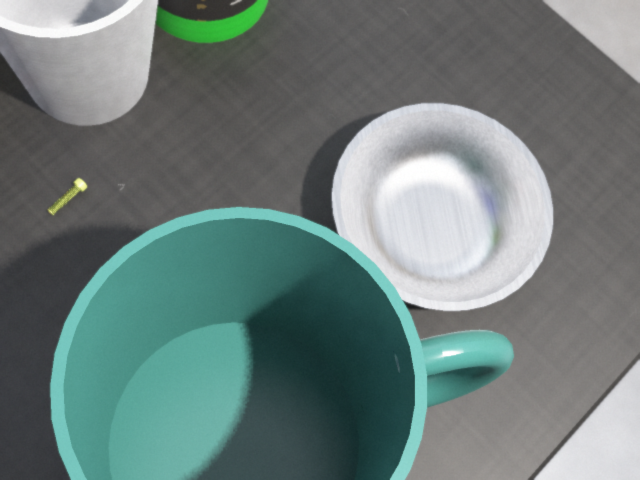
**Is the spot at column 258, row 229 further back in the scene than the bowl at column 444, row 205? (Y/N)**
N

**camera to the spot at column 410, row 198 distance pls
Tell me briefly.**
It's about 35.7 cm away.

**How far into the scene is the mug at column 251, row 358, counting from the camera? Tell me briefly.**
32.9 cm from the camera.

**Which is nearer to the camera, would you say: the spot at column 561, row 11 or the spot at column 247, row 469? Tell me briefly.**
It looks like the spot at column 247, row 469 is nearer.

**is the bolt at column 68, row 196 further away than 60 cm from cam
(Y/N)**
N

**Find the depth of the spot at column 476, row 439. Tell me briefly.**
The depth is 33.1 cm.

